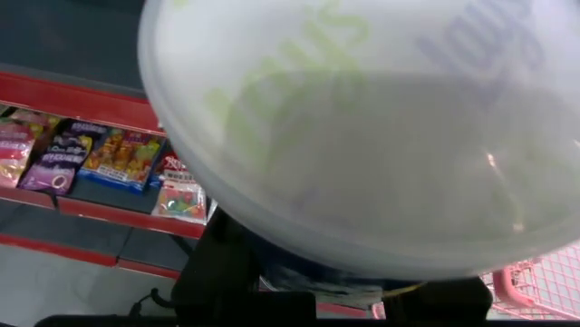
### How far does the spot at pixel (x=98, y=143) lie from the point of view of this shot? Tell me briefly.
That's 73.3 centimetres.

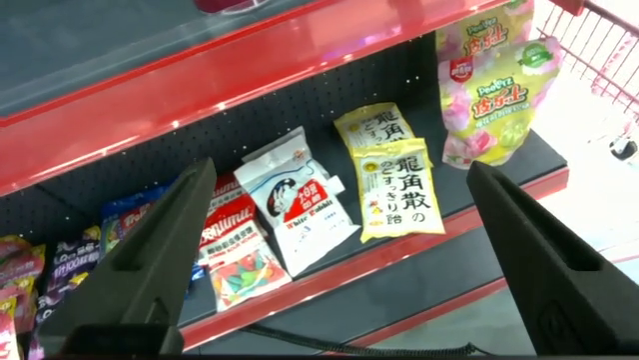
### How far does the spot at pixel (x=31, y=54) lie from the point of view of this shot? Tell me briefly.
That's 21.9 centimetres.

